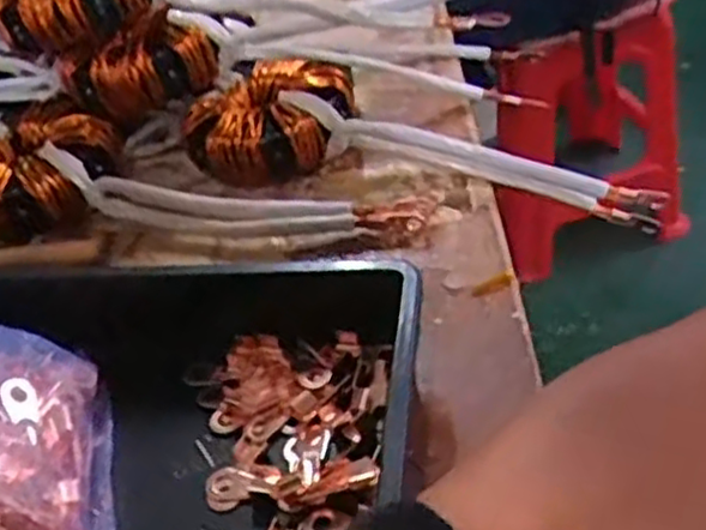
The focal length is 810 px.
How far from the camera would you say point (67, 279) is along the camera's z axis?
0.506 metres

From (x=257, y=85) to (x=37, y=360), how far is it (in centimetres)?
32.2

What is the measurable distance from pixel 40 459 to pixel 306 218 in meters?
0.249

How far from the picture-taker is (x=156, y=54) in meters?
0.632

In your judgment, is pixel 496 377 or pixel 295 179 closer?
pixel 496 377

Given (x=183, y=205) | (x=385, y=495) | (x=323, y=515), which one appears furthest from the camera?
(x=183, y=205)

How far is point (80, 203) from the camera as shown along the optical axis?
622 millimetres

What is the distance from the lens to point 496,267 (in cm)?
54.0

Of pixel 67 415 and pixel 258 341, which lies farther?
pixel 258 341

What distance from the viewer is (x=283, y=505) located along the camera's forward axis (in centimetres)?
42.0

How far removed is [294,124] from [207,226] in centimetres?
10.0

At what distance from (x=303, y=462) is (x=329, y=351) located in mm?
80

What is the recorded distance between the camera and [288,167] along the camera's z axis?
2.069 ft

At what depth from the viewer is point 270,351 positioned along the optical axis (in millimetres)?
501

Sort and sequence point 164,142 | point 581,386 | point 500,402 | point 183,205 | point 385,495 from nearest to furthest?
point 581,386, point 385,495, point 500,402, point 183,205, point 164,142

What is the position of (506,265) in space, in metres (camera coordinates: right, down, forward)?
(0.102, 0.000, 0.537)

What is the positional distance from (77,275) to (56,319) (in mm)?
37

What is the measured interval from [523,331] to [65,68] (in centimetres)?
40.5

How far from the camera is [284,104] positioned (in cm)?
62.6

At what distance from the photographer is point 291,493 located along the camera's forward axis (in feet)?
1.374

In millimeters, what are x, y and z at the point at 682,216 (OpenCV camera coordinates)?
(757, -112, 1843)

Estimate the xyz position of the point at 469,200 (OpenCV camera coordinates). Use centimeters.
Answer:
(8.8, -4.8, 60.9)

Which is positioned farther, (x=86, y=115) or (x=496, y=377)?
(x=86, y=115)
